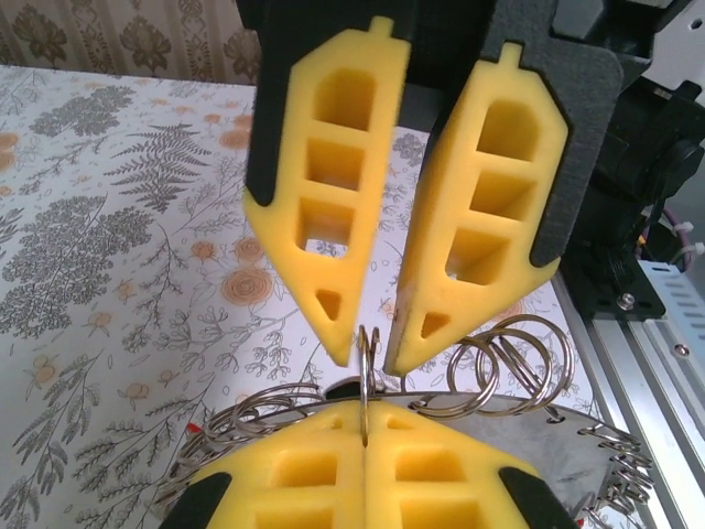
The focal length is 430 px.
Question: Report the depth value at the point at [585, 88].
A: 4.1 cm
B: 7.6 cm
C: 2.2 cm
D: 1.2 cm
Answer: B

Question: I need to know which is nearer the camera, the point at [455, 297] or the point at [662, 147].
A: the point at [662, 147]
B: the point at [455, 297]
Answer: B

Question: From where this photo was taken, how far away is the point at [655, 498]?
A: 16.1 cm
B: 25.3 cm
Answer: B

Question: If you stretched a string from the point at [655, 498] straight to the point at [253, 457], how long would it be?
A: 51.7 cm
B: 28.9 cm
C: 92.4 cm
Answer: B

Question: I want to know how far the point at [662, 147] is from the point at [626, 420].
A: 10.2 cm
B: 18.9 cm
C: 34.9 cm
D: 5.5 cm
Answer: B

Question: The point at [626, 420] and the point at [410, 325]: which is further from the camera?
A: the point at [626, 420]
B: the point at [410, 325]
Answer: A

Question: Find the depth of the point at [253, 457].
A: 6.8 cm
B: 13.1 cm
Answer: A

